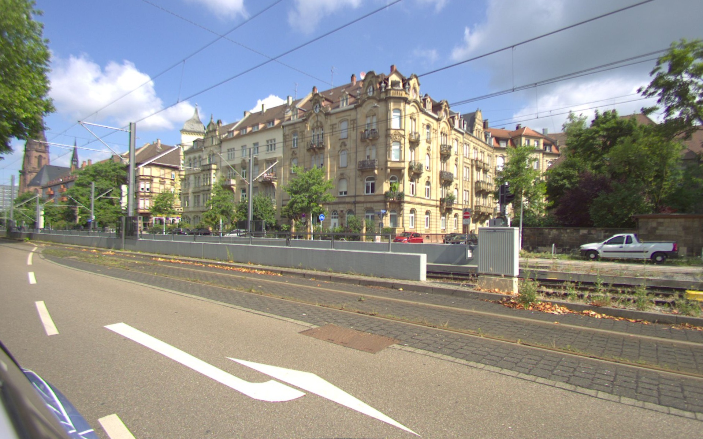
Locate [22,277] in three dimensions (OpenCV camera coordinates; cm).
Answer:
(-899, 160, 1016)

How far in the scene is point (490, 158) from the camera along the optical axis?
217ft

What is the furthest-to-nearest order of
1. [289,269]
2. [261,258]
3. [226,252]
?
[226,252], [261,258], [289,269]

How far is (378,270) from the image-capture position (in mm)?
9524

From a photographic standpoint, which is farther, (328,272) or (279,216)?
(279,216)

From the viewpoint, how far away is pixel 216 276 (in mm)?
10529

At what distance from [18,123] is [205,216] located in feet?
94.2

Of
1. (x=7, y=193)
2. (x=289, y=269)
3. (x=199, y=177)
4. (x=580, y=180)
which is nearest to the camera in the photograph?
(x=289, y=269)

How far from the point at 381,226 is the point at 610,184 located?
21.6 m

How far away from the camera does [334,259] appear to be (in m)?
10.4

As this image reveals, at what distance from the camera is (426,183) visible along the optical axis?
4929cm

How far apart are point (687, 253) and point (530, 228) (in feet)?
28.5

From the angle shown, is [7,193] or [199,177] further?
[199,177]

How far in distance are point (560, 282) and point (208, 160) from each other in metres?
63.4

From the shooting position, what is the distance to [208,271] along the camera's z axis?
11751 millimetres

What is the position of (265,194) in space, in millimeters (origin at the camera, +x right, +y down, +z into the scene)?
(-12254, -3482, 55408)

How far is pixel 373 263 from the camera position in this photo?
9.59 meters

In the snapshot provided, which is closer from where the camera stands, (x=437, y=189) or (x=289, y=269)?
(x=289, y=269)

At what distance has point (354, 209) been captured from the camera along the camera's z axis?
44.0 meters

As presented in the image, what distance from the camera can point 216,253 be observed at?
47.3 ft

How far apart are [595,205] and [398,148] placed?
19482mm

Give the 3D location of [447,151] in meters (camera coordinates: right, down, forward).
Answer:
(13.75, -8.81, 49.50)

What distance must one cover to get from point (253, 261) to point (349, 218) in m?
25.0
